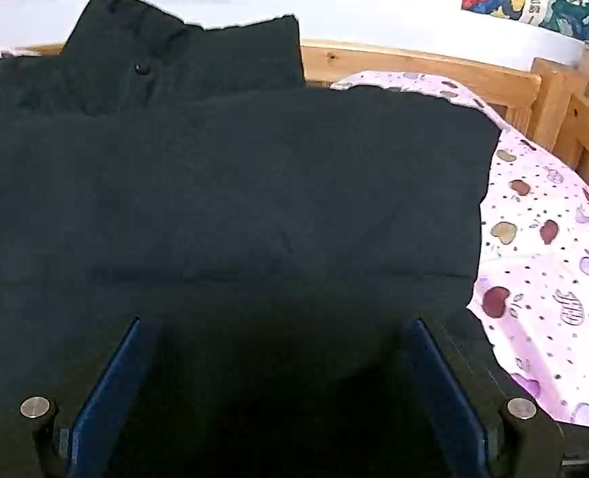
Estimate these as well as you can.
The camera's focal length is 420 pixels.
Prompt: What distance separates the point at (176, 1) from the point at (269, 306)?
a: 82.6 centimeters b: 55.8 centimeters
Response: b: 55.8 centimeters

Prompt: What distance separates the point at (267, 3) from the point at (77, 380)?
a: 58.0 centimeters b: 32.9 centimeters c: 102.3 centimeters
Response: a: 58.0 centimeters

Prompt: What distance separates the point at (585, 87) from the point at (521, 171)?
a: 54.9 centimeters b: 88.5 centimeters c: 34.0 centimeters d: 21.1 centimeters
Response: c: 34.0 centimeters

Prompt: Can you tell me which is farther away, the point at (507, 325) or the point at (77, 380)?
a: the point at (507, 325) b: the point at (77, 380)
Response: a: the point at (507, 325)

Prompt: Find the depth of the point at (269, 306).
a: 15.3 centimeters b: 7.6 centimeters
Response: a: 15.3 centimeters

